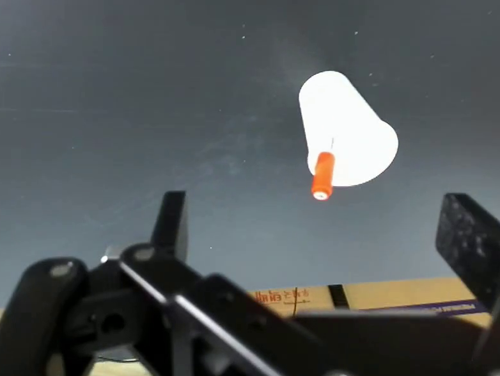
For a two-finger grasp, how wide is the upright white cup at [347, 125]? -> 0.089 metres
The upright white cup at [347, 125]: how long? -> 0.130 metres
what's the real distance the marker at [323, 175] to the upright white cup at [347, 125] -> 0.055 metres
